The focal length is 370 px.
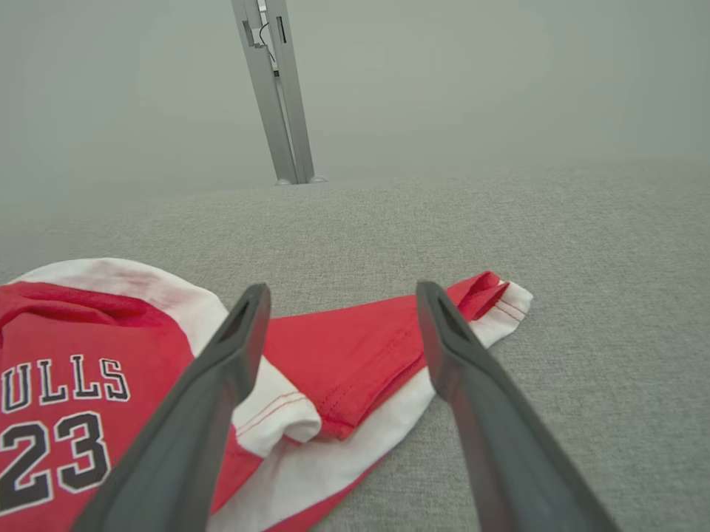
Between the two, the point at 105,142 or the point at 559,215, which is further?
the point at 105,142

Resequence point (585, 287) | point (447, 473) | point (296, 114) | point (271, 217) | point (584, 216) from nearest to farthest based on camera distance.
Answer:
point (447, 473) < point (585, 287) < point (584, 216) < point (271, 217) < point (296, 114)

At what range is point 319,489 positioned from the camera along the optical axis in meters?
0.153

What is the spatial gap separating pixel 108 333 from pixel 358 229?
18.9cm

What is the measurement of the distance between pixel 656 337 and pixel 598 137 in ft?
1.793

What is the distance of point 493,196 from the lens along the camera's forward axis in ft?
1.075

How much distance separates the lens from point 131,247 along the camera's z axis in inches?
12.27

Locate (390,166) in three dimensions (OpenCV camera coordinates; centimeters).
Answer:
(6.4, -18.1, 67.1)

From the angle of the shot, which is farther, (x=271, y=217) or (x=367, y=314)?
(x=271, y=217)

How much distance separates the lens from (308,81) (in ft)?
1.927

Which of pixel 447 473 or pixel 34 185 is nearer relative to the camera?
pixel 447 473

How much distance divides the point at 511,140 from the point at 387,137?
0.676 ft

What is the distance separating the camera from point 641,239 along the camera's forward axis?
0.263 m

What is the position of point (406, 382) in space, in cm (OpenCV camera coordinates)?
(2.4, 5.4, 17.0)

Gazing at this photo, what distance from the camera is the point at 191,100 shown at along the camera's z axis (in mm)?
612

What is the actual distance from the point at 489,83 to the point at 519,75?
43mm

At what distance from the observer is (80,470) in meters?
0.129

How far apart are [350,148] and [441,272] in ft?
1.516

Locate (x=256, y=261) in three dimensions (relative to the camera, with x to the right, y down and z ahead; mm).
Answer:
(-75, -3, 276)

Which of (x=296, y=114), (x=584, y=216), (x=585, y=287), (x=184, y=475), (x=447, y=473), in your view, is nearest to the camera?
(x=184, y=475)

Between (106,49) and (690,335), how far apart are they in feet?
2.615

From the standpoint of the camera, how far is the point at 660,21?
0.513 meters

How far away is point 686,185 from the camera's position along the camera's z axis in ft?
1.047
